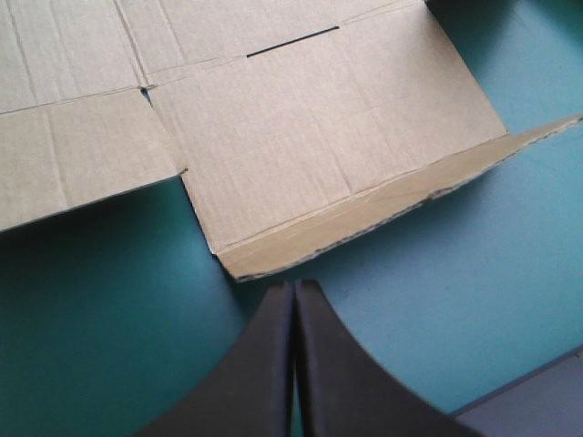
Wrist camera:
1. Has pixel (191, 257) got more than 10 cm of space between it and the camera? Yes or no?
Yes.
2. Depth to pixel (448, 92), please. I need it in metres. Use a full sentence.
Along the camera's viewing axis, pixel (448, 92) is 0.258 m out.
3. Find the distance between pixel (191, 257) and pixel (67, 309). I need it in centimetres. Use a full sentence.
The estimated distance from pixel (67, 309) to pixel (191, 257) is 5.7 cm.
